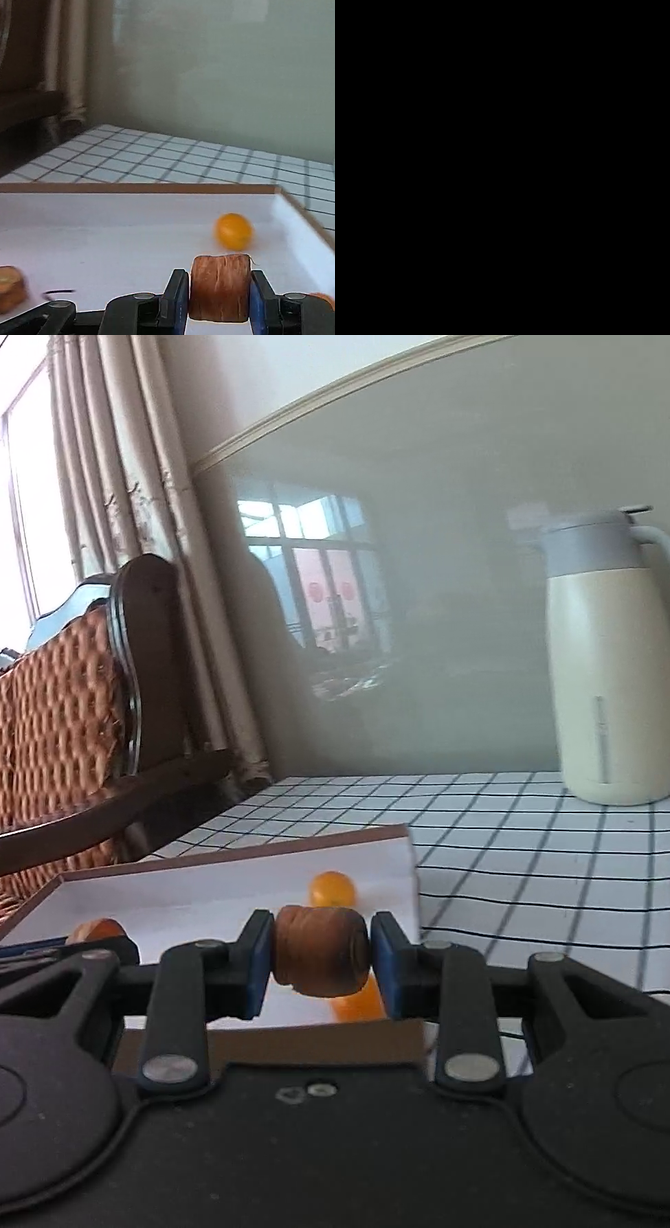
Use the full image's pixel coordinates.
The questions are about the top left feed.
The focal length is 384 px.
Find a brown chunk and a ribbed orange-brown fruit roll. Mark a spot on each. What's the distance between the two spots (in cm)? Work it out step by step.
Brown chunk: pixel (4, 288), depth ≈ 22.3 cm
Ribbed orange-brown fruit roll: pixel (219, 279), depth ≈ 13.0 cm
Difference across the image ≈ 14.9 cm
Depth difference = 22.3 − 13.0 = 9.3 cm
Distance = √(difference across the image² + depth difference²) = √(14.9² + 9.3²) = 17.6 cm
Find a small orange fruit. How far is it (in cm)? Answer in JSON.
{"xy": [233, 231], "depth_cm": 33.8}
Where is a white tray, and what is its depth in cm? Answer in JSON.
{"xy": [117, 187], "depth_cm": 35.1}
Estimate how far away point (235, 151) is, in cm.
62.7
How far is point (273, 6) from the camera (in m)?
0.589
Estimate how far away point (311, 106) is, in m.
0.632
